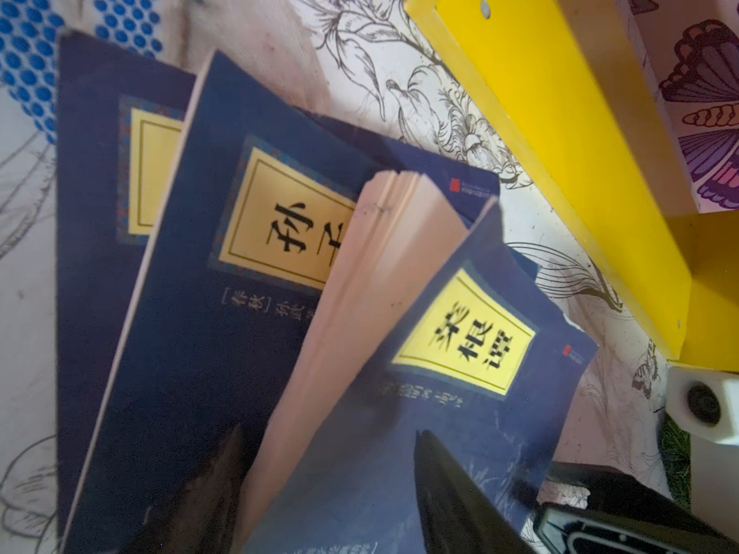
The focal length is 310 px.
greater camera distance (the blue-dotted cloth near [21, 47], point [604, 157]):
Point [604, 157].
camera range to point [45, 231]:
78 mm.
point [114, 438] distance from lens:
70 mm.
